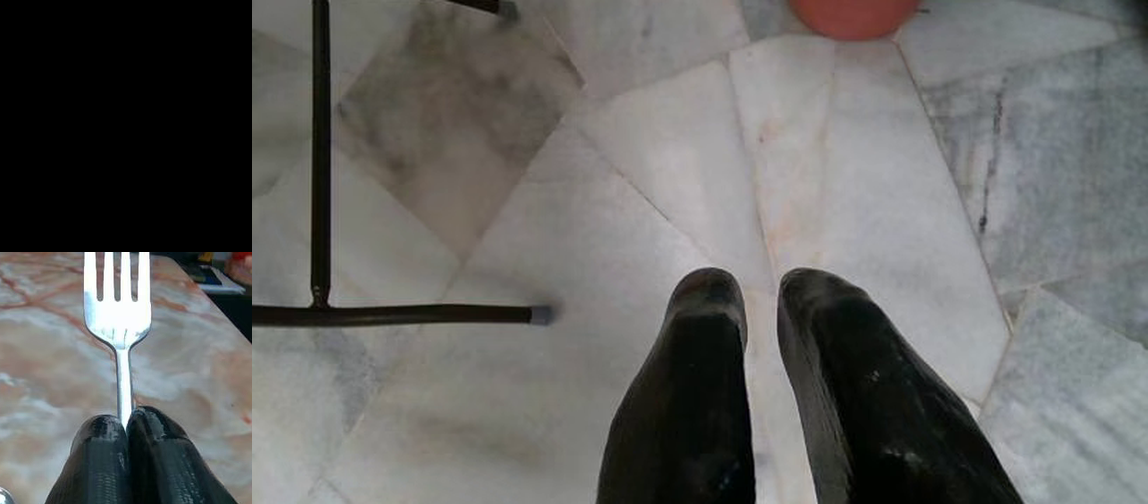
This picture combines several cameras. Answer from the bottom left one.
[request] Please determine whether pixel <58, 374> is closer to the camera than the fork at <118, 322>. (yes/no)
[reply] no
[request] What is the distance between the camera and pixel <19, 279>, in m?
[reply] 0.592
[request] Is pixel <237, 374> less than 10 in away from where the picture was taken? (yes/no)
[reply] no
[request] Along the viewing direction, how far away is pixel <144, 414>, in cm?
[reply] 9.4
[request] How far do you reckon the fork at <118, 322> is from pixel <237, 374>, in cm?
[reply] 31.8
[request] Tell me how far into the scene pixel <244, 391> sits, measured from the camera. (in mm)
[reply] 393
